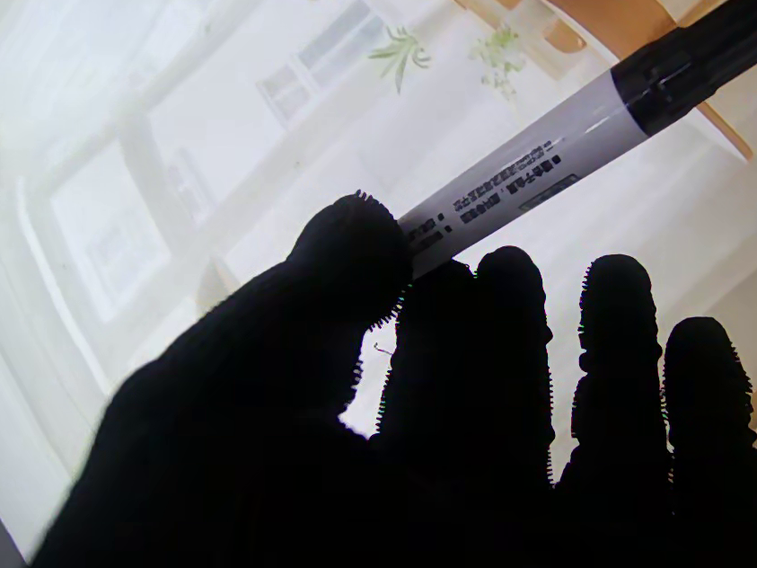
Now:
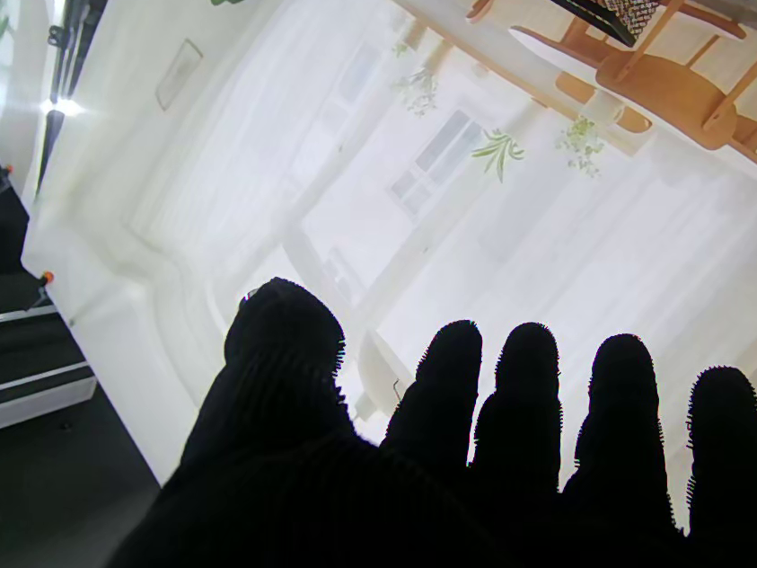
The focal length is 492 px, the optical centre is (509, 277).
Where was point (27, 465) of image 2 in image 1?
out of view
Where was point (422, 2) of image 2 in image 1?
out of view
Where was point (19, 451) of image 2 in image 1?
out of view
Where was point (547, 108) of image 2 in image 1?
[466, 10]
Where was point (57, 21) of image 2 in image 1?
out of view
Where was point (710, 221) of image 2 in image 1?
[636, 169]
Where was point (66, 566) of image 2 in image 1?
out of view
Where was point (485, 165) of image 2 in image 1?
[382, 70]
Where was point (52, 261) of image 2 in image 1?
out of view
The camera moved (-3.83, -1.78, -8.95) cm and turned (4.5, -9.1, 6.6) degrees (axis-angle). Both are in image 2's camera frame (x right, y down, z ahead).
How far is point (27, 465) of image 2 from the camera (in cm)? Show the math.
Match in image 1: out of view, so can't triangulate
Estimated depth ≈ 241.2 cm
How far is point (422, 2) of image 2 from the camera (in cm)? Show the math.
Match in image 1: out of view, so can't triangulate
Estimated depth ≈ 71.7 cm
